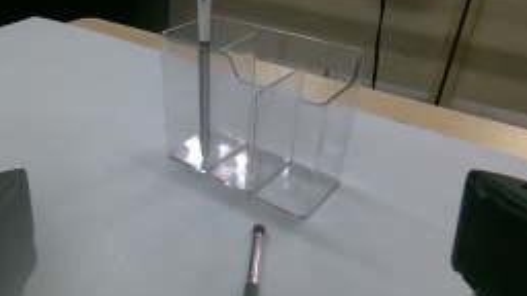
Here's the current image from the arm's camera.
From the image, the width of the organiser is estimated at 13.2 cm.
